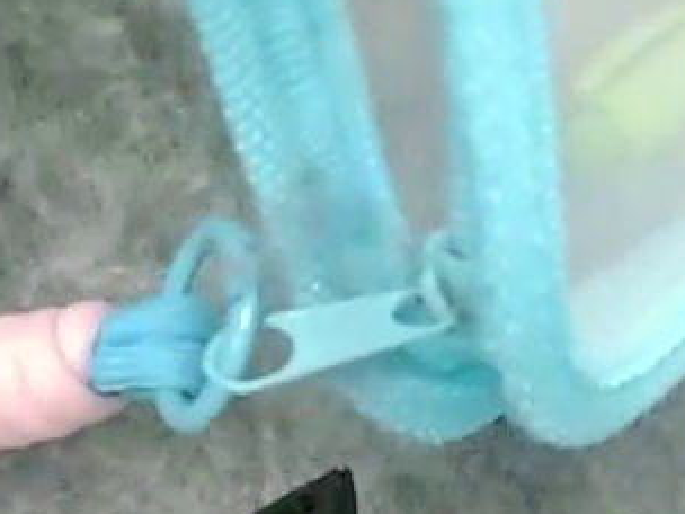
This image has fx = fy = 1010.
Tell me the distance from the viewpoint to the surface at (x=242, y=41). 4.7 inches
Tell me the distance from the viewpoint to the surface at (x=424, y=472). 6.7 inches
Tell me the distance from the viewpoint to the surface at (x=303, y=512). 4.7 inches
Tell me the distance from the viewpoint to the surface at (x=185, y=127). 6.5 inches
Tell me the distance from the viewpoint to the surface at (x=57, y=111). 6.2 inches
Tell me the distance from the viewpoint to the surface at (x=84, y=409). 4.6 inches
